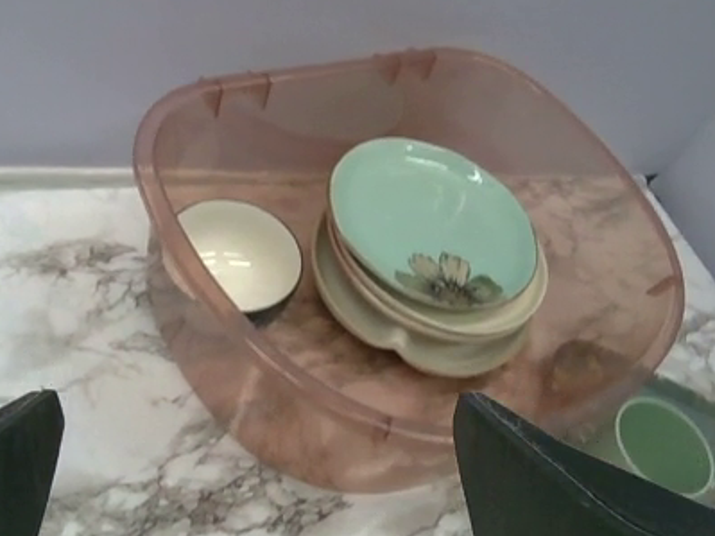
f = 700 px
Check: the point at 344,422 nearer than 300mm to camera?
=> no
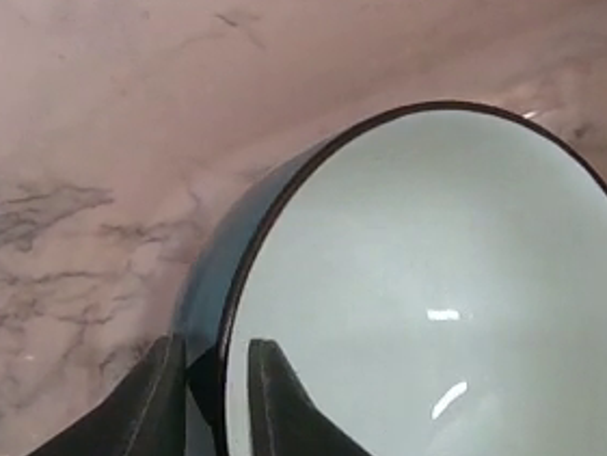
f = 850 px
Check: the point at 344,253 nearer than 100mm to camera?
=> no
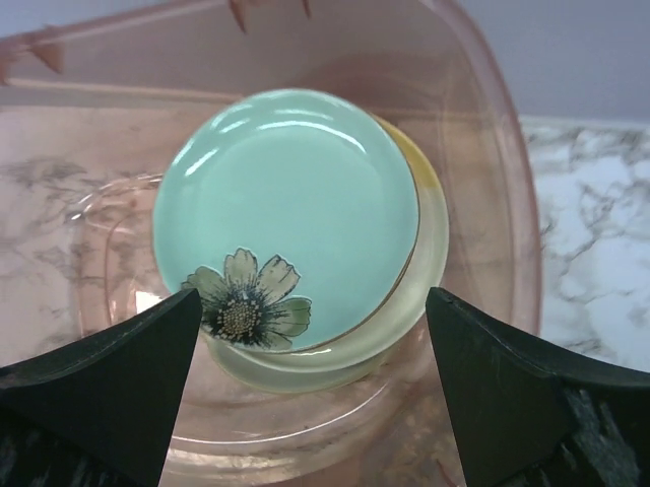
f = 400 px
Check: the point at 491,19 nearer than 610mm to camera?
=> yes
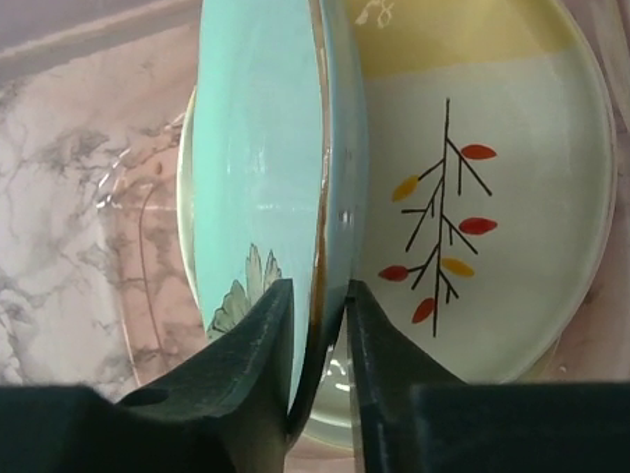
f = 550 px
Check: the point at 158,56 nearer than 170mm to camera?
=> no
